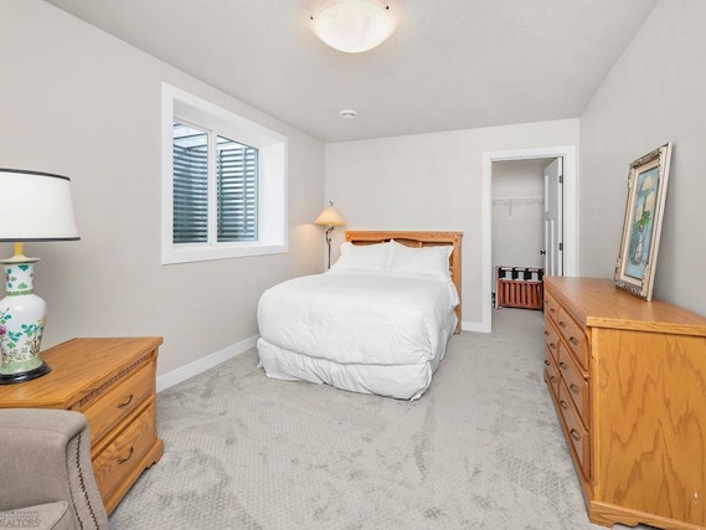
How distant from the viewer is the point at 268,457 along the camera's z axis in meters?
1.82

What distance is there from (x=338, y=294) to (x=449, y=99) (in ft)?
6.62

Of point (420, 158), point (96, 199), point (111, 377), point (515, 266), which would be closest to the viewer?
point (111, 377)

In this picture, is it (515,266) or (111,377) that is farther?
(515,266)

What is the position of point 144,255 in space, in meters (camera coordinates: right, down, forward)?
(-1.44, -0.07, 2.52)

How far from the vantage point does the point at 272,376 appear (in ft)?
9.26

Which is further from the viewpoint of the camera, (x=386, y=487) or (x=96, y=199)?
(x=96, y=199)

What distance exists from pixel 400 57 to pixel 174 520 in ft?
9.20

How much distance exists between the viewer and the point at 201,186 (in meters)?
3.31

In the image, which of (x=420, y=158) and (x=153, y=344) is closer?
(x=153, y=344)

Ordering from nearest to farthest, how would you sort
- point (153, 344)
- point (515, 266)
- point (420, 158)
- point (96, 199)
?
point (153, 344) < point (96, 199) < point (420, 158) < point (515, 266)

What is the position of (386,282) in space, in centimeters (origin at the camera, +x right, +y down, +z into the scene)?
(30, 16, 321)

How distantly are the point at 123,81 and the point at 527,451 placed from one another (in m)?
3.24

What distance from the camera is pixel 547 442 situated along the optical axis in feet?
6.23

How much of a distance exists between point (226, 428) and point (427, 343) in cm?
133

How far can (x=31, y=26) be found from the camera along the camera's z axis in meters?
1.89

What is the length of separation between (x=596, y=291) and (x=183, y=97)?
10.1ft

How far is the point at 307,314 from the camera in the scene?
8.57ft

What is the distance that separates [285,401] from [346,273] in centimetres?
164

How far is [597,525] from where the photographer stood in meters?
1.36

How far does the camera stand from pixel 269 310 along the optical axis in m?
2.75

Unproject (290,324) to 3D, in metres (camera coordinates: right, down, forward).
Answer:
(-0.46, 0.44, 2.67)

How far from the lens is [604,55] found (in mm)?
2352
